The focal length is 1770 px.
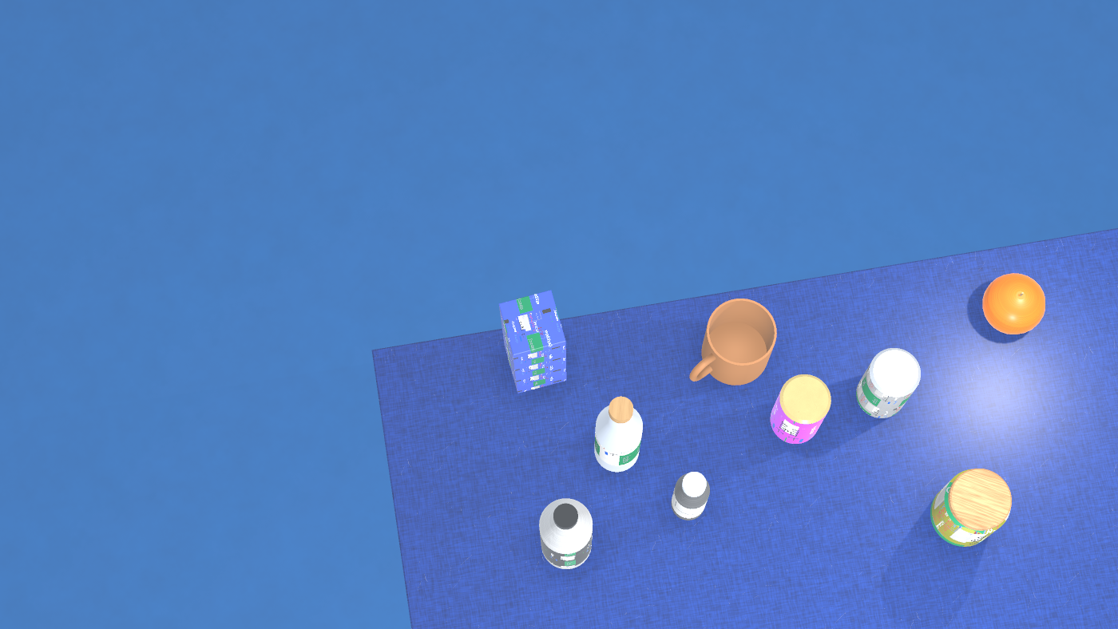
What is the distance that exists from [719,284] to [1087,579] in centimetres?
121.2

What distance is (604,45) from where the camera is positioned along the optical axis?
3539mm

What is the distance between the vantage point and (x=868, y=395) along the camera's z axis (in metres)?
2.317

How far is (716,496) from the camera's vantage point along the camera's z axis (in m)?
2.349

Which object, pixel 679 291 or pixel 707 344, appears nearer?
pixel 707 344

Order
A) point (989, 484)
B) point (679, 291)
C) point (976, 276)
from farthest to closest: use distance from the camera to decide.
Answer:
point (679, 291)
point (976, 276)
point (989, 484)

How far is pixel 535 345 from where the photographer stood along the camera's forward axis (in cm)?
221.3

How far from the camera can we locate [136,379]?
3.343m

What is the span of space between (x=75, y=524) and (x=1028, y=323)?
1809 mm

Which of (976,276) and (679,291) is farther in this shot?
(679,291)

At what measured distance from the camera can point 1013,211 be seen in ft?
11.246

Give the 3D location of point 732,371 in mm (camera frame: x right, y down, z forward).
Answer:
(229, 75, 2330)

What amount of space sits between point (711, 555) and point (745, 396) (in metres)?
0.223

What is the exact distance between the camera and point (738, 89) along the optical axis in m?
3.508

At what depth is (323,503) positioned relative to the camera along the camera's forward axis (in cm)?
327.0

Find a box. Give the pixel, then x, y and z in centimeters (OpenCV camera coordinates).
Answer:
(533, 341), at (-3.2, 3.4, 221.5)

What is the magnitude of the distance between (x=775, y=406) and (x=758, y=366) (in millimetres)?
59

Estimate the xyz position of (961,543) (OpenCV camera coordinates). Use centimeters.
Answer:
(52.5, 30.0, 230.5)
